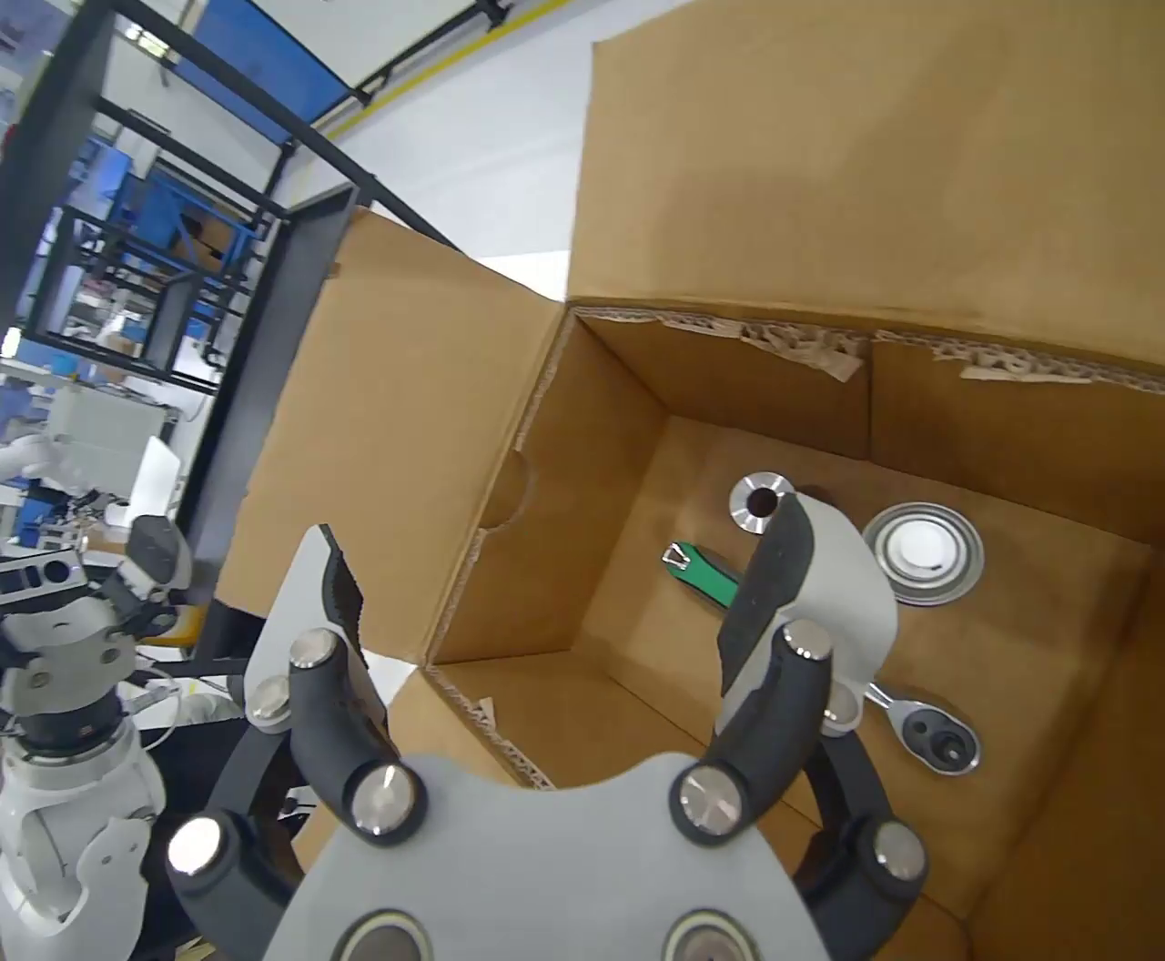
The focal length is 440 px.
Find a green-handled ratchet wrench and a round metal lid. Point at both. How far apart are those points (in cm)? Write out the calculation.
Green-handled ratchet wrench: at (709, 574), depth ≈ 30.5 cm
Round metal lid: at (924, 553), depth ≈ 24.8 cm
Gap in the image plane ≈ 11.3 cm
Depth gap = 30.5 - 24.8 = 5.7 cm
Straight-line distance = √(gap in the image plane² + depth gap²) = √(11.3² + 5.7²) = 12.7 cm
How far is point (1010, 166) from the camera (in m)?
0.120
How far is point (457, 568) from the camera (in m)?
0.258
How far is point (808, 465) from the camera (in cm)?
30.4
